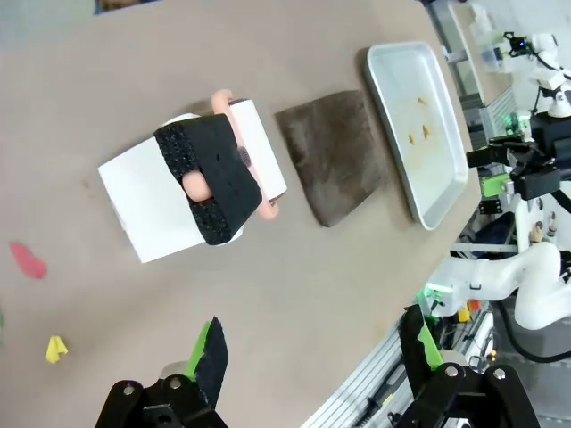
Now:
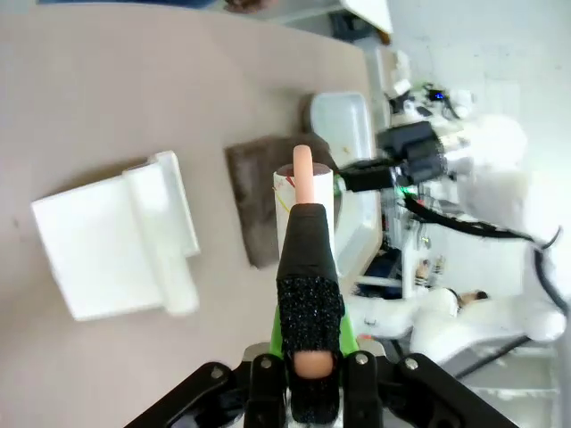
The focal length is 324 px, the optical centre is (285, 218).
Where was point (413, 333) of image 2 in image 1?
[518, 295]
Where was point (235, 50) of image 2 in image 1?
[272, 19]
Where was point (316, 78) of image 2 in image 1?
[371, 34]
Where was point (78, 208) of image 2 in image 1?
[132, 163]
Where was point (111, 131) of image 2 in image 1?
[162, 103]
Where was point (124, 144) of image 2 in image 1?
[175, 113]
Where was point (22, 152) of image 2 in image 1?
[85, 130]
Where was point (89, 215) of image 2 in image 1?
[141, 167]
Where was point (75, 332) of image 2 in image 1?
[141, 274]
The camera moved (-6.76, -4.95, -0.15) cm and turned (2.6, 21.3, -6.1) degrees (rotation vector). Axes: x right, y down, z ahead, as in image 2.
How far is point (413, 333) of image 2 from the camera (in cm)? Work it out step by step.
Match in image 1: (518, 295)
Lens distortion: too large to triangulate
Depth ≈ 82.3 cm
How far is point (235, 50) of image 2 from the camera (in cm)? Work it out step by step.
Match in image 1: (272, 19)
Lens distortion: too large to triangulate
Depth ≈ 38.0 cm
